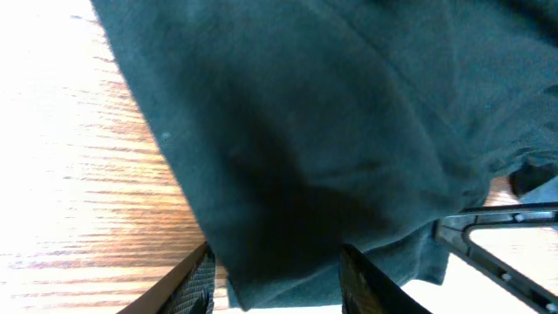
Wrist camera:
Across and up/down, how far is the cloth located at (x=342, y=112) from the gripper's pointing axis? Right by 2.2 cm, then up by 4.3 cm.
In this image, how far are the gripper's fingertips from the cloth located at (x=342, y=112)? 5.4 cm.
